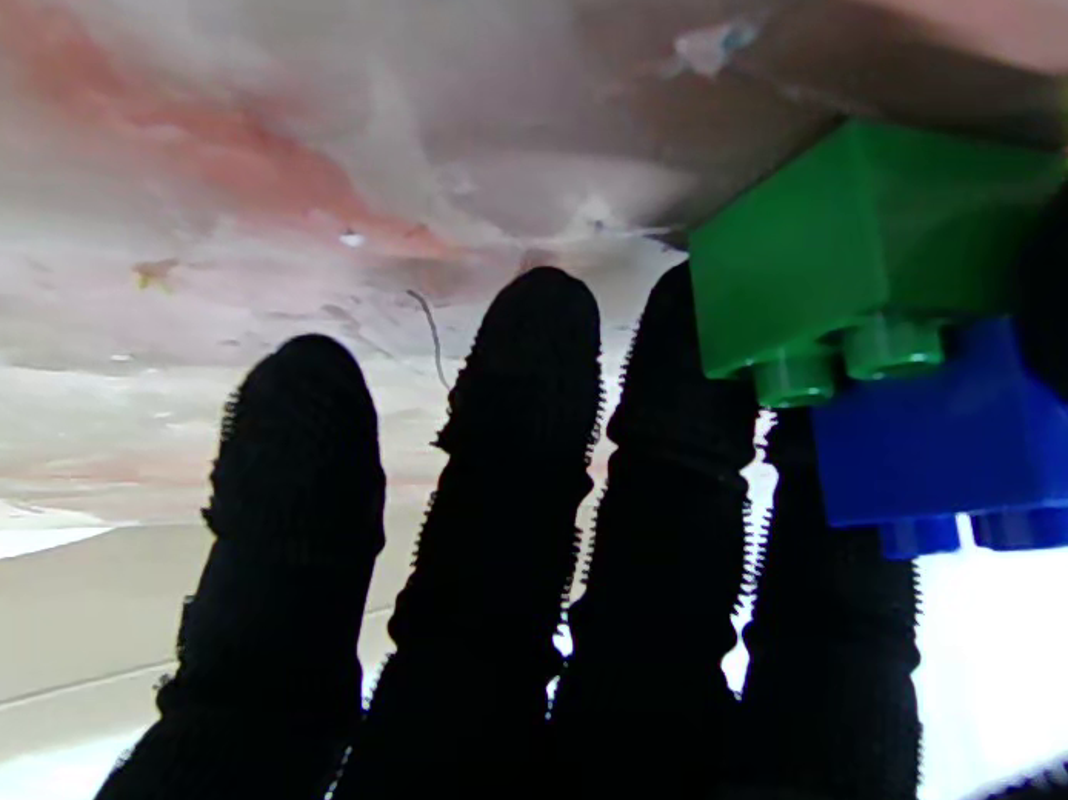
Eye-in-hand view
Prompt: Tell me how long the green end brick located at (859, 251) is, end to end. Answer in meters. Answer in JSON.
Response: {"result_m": 0.04}

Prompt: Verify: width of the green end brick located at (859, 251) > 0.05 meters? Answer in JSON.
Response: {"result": false}

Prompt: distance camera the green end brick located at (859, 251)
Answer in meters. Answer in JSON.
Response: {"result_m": 0.08}

